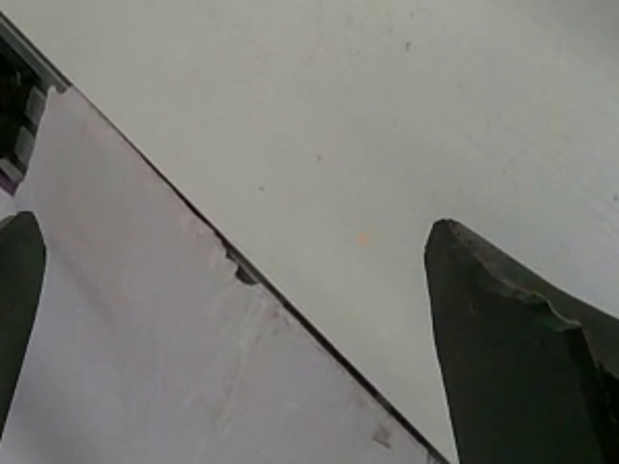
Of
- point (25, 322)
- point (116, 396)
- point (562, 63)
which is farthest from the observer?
point (116, 396)

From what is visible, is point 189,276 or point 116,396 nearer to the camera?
point 189,276

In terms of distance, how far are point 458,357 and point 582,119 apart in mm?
175

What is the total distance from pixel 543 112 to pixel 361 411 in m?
0.157

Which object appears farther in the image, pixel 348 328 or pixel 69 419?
pixel 69 419

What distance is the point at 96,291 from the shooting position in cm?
47.8

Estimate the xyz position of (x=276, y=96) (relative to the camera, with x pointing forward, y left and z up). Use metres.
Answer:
(0.360, 0.015, 0.061)

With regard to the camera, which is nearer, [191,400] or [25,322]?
[25,322]

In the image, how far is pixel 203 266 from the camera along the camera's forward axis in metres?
0.411

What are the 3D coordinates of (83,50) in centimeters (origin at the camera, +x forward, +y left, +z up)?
(43.6, 12.5, 10.0)

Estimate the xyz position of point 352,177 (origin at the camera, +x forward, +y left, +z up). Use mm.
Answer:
(345, -18, 24)

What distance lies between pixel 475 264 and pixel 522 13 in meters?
0.189

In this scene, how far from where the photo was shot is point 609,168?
0.278 metres

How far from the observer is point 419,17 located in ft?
1.009

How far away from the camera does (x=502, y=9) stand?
0.287 meters

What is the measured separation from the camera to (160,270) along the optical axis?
17.12 inches

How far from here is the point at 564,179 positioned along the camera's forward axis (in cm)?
28.9

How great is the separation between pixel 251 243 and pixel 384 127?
9.7cm

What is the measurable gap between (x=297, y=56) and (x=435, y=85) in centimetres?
6.8

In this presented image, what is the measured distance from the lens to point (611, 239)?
28.4 centimetres

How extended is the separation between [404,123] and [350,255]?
0.066m

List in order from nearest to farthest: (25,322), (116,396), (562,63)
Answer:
1. (25,322)
2. (562,63)
3. (116,396)

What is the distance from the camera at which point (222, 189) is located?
0.394m
